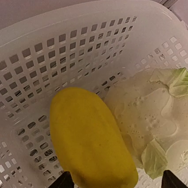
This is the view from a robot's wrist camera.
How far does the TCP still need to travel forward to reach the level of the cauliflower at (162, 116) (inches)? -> 2.1
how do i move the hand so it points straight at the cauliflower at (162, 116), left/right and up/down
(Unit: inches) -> right by 1.6, up by 0.7
